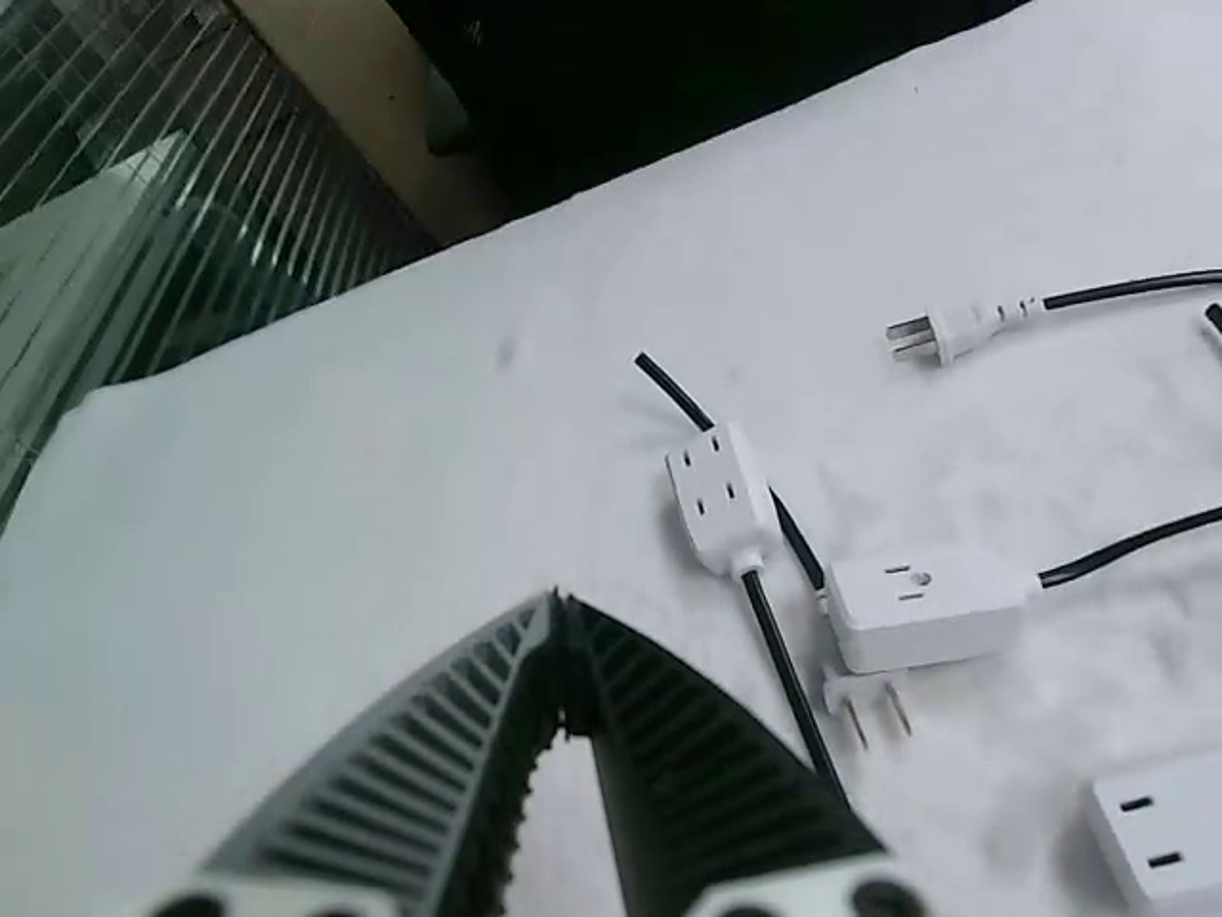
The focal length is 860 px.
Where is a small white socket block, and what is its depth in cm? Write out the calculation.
Pixel: (716, 493)
Endpoints: (683, 518), (769, 486)
Apparent span = √((769 - 683)² + (518 - 486)²) = 92 px
Actual span ≈ 3.1 cm
Depth = focal length × actual span / apparent span = 860 × 3.1 / 92 = 29.0 cm
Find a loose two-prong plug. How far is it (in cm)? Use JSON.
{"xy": [854, 690], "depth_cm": 25.2}
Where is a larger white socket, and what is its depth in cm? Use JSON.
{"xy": [930, 602], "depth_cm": 23.9}
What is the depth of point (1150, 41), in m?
0.362
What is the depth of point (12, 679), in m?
0.494
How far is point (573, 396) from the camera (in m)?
0.402
